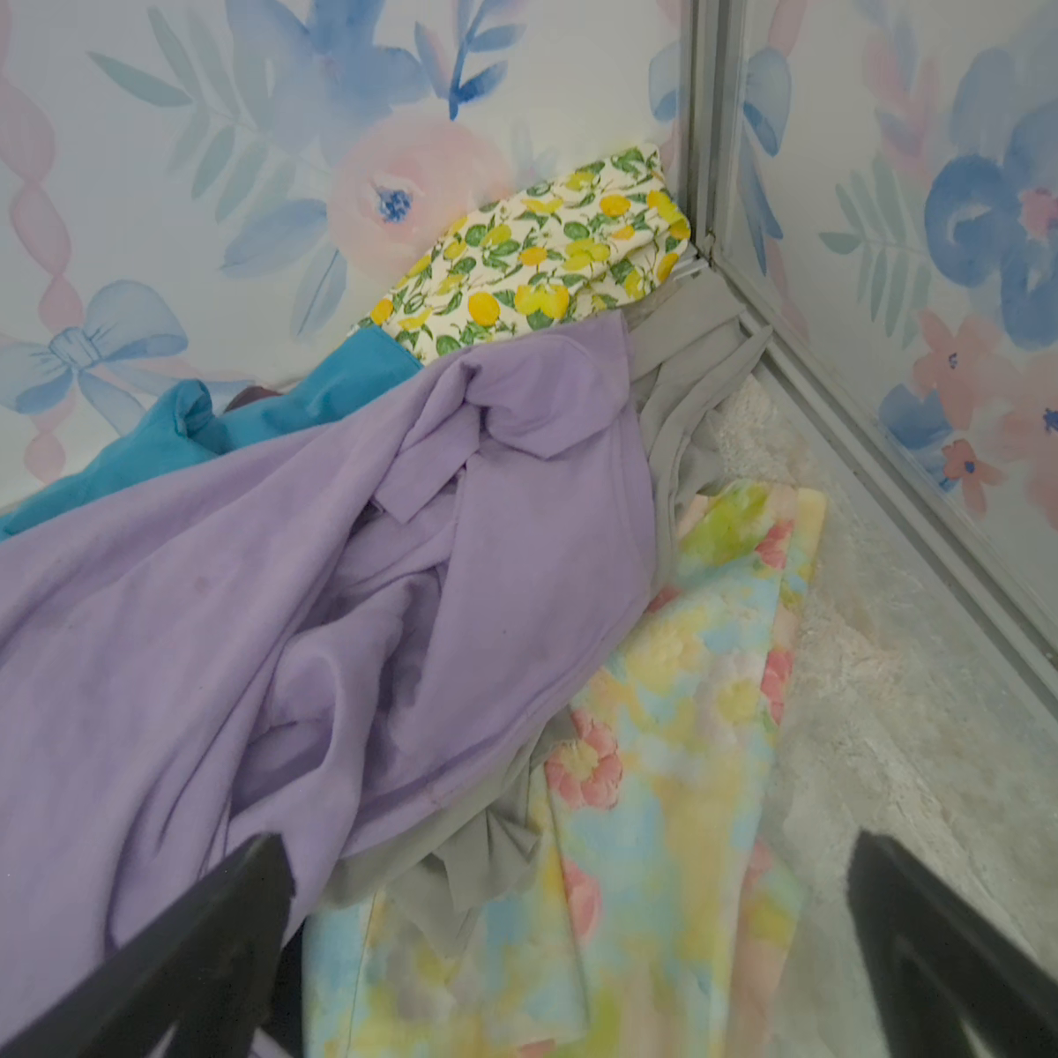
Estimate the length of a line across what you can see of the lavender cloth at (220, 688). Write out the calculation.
Actual size ~ 19.9 cm
Opposite edges: (136, 486), (312, 910)
Size in pixels = sqrt((312 - 136)**2 + (910 - 486)**2) = 459 px
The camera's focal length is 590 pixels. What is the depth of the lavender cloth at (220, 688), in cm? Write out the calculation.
Distance = focal length * actual size / size in pixels = 590 * 19.9 / 459 = 25.6 cm
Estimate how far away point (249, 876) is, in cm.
8.7
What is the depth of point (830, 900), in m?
0.27
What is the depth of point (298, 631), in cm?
25.9
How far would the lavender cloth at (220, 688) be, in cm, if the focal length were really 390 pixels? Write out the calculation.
Distance = focal length * actual size / size in pixels = 390 * 19.9 / 459 = 16.9 cm
